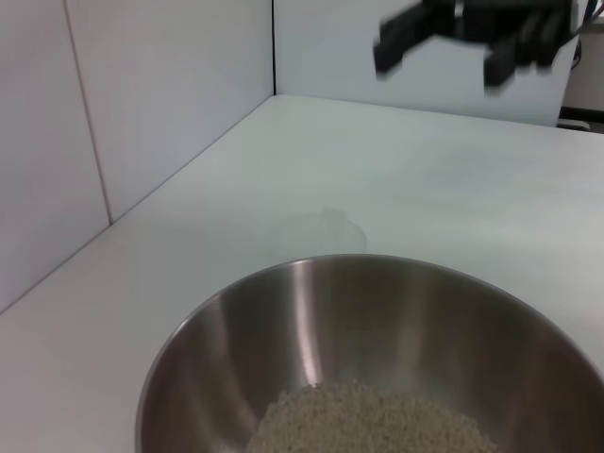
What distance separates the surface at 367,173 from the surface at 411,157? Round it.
~0.07 m
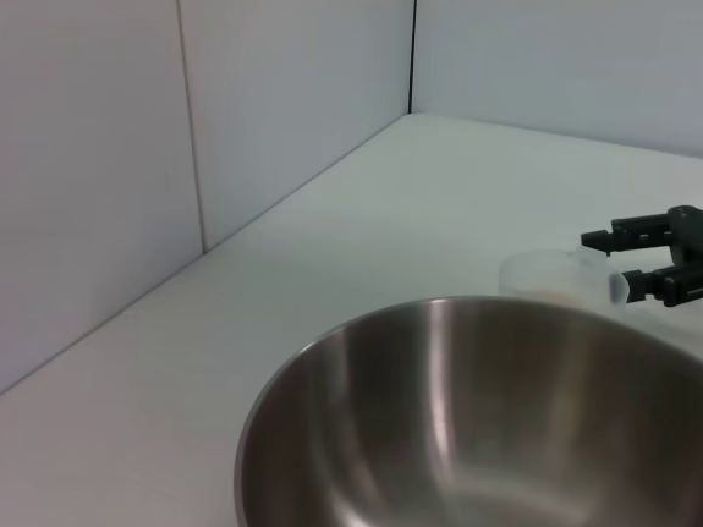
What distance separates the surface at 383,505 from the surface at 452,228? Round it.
~0.32 m
